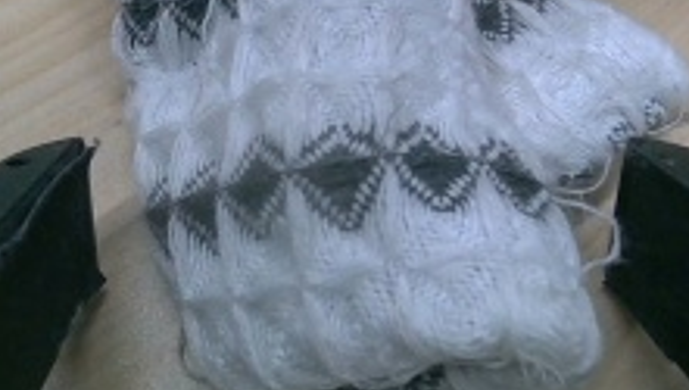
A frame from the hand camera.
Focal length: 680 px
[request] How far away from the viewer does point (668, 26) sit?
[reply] 13.2 centimeters.
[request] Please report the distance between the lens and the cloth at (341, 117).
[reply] About 7.8 centimeters from the camera.
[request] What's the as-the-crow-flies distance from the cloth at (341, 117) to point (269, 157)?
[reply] It's about 1.0 centimeters.
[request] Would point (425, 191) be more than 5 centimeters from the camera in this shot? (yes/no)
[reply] Yes.
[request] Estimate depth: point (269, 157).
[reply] Roughly 7.8 centimeters.
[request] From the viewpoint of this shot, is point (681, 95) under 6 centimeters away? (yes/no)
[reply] No.
